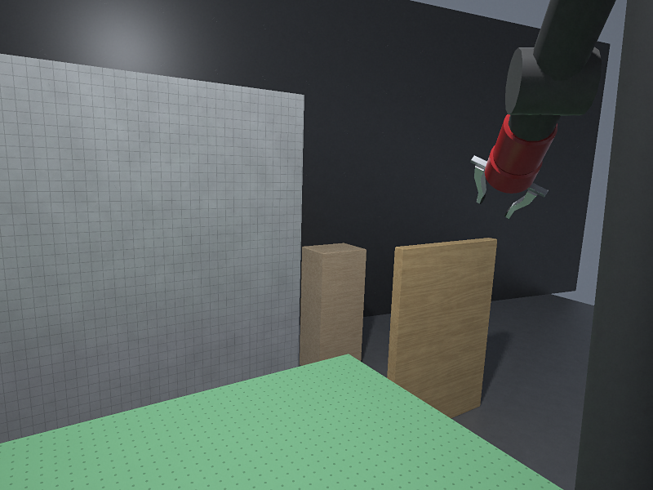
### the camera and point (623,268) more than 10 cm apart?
yes

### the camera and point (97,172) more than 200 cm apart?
no

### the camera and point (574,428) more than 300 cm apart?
no

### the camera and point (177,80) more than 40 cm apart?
yes

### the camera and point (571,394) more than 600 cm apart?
no

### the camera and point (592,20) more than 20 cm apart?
yes

